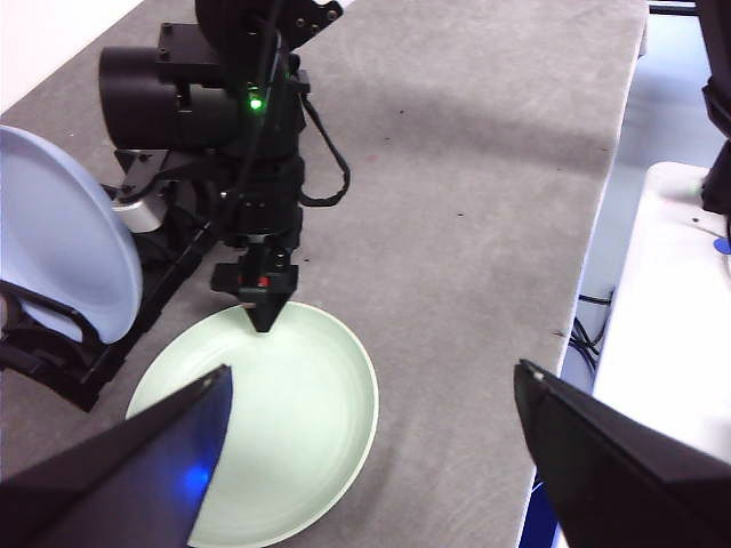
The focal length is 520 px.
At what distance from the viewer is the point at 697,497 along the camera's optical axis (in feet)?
0.230

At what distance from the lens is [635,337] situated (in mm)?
442

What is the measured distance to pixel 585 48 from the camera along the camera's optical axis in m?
0.685

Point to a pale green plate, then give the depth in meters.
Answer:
(287, 424), 0.420 meters

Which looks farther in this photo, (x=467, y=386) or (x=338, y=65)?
(x=338, y=65)

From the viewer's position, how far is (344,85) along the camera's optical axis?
2.258ft

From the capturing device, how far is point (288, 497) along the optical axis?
1.269ft

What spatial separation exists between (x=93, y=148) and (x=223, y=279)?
1.193ft

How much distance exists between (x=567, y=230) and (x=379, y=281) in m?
0.191

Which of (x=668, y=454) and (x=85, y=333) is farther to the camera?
(x=85, y=333)

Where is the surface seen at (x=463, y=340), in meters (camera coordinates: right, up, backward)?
(0.078, -0.058, -0.452)

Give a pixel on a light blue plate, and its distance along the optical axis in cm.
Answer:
(57, 240), 45.2 cm

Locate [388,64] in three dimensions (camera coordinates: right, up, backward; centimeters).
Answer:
(2.0, 28.6, -70.6)

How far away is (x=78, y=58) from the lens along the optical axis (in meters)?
0.784

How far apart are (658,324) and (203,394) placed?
0.436 meters

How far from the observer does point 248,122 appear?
0.333 meters

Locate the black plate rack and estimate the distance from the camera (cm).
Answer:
[69,355], 45.6 cm

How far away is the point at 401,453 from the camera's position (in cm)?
40.0

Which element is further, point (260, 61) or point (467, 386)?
point (467, 386)

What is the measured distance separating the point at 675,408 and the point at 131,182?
450mm
